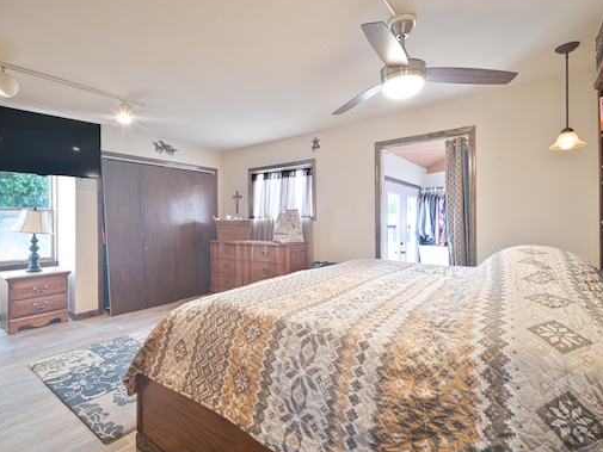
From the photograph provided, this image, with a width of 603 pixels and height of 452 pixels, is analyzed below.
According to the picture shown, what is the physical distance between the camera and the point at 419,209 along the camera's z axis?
21.2 ft

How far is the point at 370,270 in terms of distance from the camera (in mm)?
2462

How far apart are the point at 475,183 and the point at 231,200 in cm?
362

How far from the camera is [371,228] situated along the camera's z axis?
3767 mm

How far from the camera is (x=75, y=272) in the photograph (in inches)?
147

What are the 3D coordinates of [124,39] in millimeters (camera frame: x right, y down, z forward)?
(-1219, -1280, 1988)

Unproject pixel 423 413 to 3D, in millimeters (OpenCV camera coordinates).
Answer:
(343, 535, 913)

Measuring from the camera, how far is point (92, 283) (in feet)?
12.7

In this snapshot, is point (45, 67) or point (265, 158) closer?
point (45, 67)

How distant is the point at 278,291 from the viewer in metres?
1.69

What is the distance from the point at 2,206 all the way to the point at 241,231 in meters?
3.06

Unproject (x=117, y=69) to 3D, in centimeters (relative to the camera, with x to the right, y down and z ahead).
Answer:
(-151, -128, 238)

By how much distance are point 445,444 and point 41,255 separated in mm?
5086

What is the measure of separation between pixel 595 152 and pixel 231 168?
4496 mm

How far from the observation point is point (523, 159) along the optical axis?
2940mm

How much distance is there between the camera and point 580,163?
2719mm

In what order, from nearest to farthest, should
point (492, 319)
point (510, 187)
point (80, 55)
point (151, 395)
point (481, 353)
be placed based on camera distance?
1. point (481, 353)
2. point (492, 319)
3. point (151, 395)
4. point (80, 55)
5. point (510, 187)

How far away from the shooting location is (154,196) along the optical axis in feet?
14.2

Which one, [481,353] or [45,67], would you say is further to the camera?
[45,67]

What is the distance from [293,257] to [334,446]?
10.0 feet

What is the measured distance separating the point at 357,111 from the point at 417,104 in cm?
62

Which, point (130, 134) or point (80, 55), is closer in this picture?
point (80, 55)

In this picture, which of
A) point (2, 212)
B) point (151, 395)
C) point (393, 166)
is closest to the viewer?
point (151, 395)
